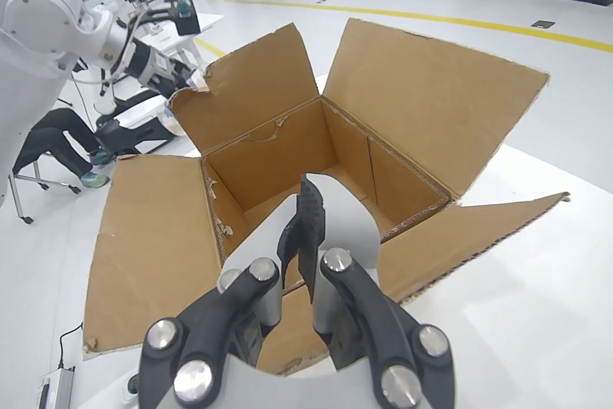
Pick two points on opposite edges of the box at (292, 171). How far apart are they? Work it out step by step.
Physical span ~ 41.7 cm
Edge pixels: (106, 203), (504, 135)
Span in the image = sqrt((504 - 106)**2 + (203 - 135)**2) = 404 px
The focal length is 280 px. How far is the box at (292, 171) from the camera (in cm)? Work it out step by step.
Depth = focal length * physical span / span in the image = 280 * 41.7 / 404 = 28.9 cm
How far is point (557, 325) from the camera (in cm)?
28.5
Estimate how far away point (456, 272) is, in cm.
36.1
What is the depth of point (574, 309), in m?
0.288
